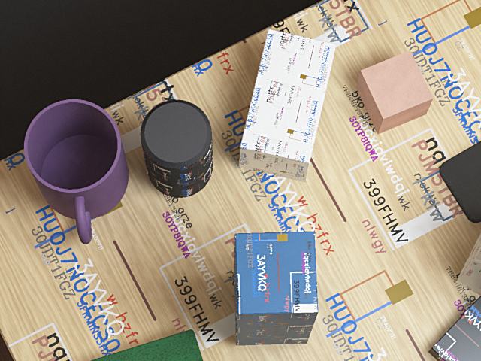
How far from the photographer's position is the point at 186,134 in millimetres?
1369

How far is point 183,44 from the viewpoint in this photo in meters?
2.25

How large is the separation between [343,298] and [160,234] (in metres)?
0.19

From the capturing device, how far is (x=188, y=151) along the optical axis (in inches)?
53.76

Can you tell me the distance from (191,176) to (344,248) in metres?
0.18

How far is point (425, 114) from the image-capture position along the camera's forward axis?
150.4 cm

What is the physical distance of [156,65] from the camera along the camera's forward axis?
2.27 m

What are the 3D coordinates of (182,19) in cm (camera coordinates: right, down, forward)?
(-8.4, -23.2, 214.3)

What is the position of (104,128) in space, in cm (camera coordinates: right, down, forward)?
(-13.3, -5.0, 144.7)

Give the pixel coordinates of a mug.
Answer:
[77,161]

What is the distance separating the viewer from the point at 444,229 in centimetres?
147.5

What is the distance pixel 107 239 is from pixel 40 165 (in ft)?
0.33

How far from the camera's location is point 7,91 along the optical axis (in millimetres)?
2058

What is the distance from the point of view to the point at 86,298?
1.45 metres

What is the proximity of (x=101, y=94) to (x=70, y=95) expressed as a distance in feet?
0.26
